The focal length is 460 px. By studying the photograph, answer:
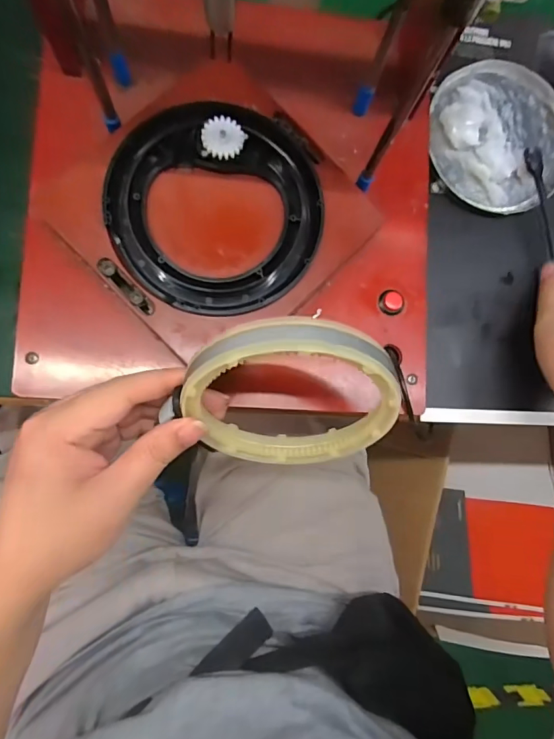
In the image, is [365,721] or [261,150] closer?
[261,150]

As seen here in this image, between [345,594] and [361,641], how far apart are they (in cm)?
6.3

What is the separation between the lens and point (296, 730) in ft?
1.060

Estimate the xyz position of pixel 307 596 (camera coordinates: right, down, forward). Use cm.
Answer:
(3.2, 23.2, 45.9)

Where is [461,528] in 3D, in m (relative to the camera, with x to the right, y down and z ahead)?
(0.380, 0.328, 0.918)

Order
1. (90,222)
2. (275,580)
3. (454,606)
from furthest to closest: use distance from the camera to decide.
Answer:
(454,606)
(275,580)
(90,222)

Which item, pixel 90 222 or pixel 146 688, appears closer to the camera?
pixel 90 222

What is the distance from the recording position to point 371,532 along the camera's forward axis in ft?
1.647

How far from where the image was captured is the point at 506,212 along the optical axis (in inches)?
15.69

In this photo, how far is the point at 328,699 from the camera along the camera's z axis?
35.0 centimetres

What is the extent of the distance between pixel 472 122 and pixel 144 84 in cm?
26.2

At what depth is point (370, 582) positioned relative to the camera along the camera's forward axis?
1.579 ft

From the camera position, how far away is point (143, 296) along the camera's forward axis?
294mm

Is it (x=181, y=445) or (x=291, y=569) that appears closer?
(x=181, y=445)

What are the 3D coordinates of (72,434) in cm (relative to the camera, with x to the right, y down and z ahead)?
(-10.8, 3.5, 24.6)

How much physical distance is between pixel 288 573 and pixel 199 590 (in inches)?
3.59

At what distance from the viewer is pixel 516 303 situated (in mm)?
396

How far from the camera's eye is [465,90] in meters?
0.405

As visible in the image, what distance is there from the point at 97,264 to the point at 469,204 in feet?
1.015

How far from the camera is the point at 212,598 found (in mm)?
438

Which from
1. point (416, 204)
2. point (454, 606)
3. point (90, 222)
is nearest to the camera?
point (90, 222)

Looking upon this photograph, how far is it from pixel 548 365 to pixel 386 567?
0.288m

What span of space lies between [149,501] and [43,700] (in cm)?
21.1
